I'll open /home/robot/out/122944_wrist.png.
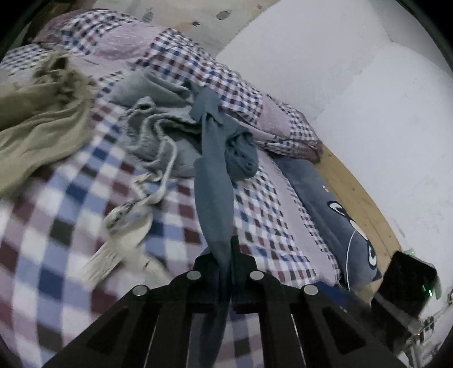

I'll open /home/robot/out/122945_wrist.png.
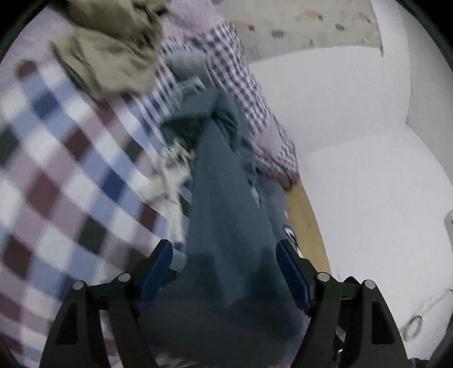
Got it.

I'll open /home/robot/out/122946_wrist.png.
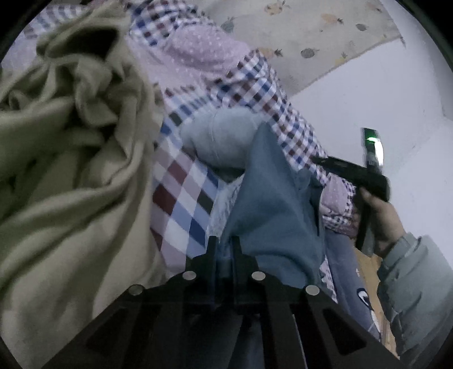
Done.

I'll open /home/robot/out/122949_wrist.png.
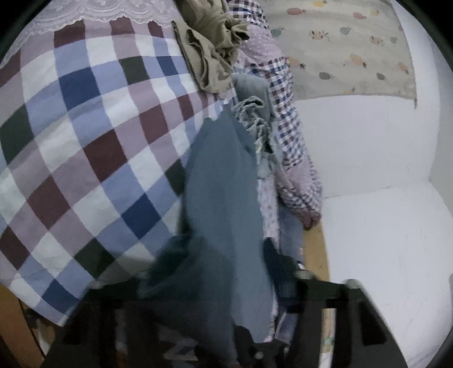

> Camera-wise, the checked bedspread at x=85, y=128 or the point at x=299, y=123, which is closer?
checked bedspread at x=85, y=128
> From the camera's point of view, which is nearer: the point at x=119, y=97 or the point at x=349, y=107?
point at x=119, y=97
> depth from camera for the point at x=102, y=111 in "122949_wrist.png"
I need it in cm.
7.8
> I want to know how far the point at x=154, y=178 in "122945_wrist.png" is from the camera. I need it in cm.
17.8
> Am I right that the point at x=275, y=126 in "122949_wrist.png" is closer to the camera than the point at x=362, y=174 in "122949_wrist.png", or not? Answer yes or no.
Yes
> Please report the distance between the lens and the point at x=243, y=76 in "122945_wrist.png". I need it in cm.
71.5
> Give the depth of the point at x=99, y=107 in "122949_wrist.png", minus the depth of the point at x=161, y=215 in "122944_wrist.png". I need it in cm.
-13.3
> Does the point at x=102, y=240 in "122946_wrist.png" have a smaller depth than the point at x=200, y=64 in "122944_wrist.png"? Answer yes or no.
Yes
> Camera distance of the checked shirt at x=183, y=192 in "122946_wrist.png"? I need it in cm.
18.4
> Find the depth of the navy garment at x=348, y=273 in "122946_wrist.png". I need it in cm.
71.7
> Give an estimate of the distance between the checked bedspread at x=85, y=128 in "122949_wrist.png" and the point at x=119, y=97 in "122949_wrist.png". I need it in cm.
3.3
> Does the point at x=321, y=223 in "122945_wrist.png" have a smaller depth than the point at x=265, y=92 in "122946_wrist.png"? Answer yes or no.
No
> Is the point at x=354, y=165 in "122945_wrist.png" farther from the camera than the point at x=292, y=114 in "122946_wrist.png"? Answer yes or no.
Yes
